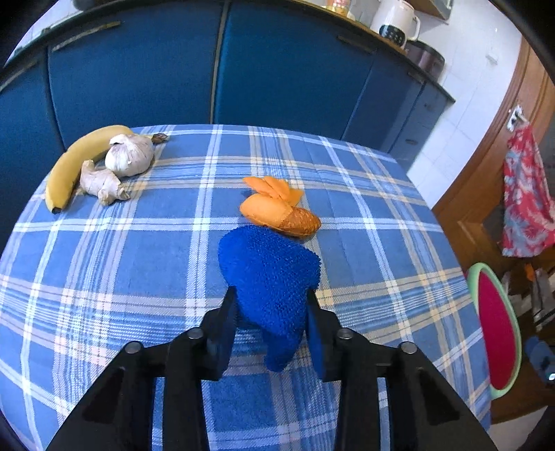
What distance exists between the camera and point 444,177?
0.947 metres

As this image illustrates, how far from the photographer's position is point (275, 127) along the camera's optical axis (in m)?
0.546

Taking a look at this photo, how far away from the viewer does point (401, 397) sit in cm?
4.6

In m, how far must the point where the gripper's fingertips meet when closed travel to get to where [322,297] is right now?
0.038

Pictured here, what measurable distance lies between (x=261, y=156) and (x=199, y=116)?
318 millimetres

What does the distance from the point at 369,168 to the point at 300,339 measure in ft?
0.857

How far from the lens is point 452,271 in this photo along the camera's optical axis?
0.610 ft

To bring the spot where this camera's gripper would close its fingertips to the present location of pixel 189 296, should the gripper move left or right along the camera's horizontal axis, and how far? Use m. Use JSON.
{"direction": "left", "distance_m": 0.053}

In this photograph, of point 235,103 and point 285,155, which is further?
point 235,103

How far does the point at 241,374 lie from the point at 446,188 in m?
1.424

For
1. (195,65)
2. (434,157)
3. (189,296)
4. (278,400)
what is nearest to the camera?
(278,400)

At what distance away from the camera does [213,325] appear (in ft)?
0.273

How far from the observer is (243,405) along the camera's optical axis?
3.63 inches

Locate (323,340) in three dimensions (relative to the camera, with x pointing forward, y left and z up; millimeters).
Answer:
(76, -20, -41)

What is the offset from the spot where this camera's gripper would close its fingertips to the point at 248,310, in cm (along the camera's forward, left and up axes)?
(-2.8, 1.2, -0.2)

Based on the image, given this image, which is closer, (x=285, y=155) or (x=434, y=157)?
(x=285, y=155)

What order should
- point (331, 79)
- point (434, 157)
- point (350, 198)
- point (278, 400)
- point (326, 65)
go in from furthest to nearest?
1. point (434, 157)
2. point (331, 79)
3. point (326, 65)
4. point (350, 198)
5. point (278, 400)

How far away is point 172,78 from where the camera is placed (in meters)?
0.315

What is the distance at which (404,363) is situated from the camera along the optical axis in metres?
0.057

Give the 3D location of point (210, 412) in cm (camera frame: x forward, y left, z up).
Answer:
(8.6, 3.5, -9.8)

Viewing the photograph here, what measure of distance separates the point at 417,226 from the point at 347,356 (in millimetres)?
216

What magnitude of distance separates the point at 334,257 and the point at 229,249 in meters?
0.086

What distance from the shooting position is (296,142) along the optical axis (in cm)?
26.5

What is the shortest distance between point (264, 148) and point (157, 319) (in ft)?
0.691

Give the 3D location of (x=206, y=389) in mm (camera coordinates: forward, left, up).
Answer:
(94, 37, -86)

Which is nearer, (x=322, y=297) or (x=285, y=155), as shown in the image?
(x=322, y=297)

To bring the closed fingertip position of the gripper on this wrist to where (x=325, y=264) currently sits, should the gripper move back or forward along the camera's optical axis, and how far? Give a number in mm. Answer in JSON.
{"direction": "forward", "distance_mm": 29}
